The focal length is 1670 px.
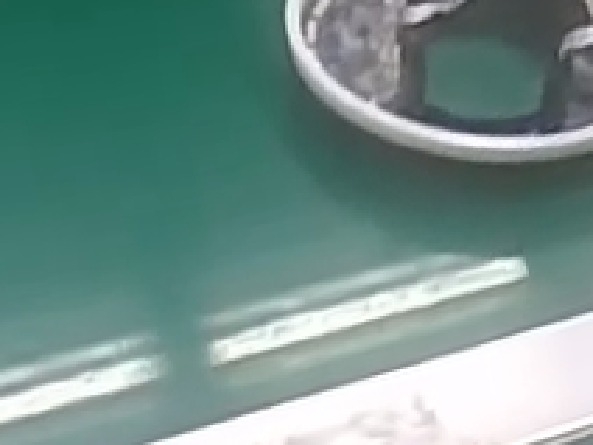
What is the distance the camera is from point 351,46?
570 mm

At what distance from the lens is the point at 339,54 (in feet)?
1.860

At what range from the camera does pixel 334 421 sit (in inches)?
18.11

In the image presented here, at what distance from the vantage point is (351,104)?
54.3 centimetres

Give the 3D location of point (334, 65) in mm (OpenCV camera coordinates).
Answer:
(13, -52, 561)

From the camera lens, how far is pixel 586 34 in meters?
0.574

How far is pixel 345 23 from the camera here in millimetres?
581

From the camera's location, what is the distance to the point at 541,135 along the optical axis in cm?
53.5

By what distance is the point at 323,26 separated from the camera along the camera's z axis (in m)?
0.577

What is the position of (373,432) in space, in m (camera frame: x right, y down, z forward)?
(0.021, 0.057, 0.456)

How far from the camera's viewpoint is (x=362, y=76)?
555 mm
